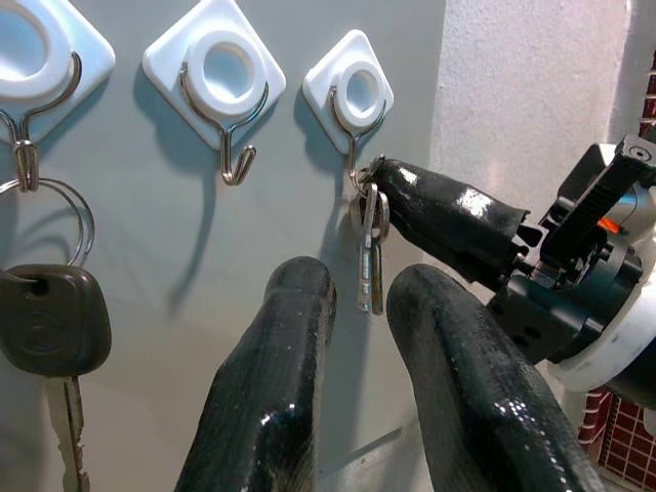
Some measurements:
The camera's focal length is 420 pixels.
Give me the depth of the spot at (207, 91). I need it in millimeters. 140 mm
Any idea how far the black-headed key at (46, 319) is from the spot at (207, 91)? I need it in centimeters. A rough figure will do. 9 cm
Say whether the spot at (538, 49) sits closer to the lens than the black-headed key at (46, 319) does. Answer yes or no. no
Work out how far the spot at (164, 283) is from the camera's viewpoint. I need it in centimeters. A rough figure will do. 15 cm
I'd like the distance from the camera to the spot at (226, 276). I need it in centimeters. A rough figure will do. 17 cm
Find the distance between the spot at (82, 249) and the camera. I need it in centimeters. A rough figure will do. 13 cm
